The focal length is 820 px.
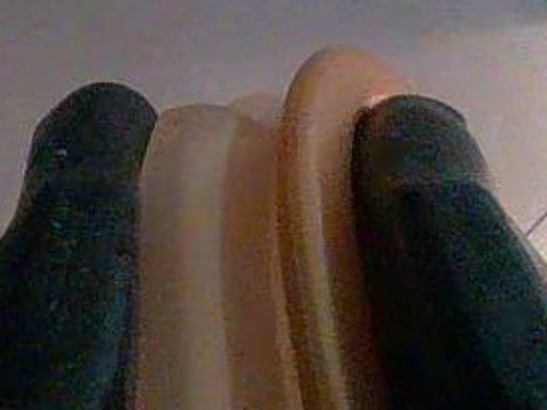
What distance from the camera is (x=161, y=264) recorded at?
0.08 m

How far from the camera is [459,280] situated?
0.225 ft

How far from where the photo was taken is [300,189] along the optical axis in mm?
85

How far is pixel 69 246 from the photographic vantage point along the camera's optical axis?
6.9cm

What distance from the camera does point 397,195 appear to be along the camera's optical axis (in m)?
0.08

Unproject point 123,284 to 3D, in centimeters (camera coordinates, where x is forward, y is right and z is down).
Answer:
(6.9, -1.3, 0.7)

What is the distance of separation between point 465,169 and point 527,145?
2.208 ft

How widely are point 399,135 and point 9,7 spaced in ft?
2.06

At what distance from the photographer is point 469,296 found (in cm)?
6.7

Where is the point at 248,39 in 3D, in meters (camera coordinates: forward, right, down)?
(0.675, -0.021, -0.139)

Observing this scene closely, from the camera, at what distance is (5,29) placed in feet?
2.13

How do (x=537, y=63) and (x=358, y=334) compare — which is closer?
(x=358, y=334)

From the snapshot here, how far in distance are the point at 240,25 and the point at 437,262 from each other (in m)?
0.62

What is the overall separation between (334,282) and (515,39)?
2.234ft

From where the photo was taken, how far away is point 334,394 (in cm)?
7.1

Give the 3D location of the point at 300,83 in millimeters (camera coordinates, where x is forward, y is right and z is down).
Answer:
(100, 3, -15)

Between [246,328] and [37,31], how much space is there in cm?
62.8

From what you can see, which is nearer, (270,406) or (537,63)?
(270,406)

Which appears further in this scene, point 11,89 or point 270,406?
point 11,89

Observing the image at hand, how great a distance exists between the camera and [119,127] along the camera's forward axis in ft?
0.30

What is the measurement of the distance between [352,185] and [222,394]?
0.03 meters
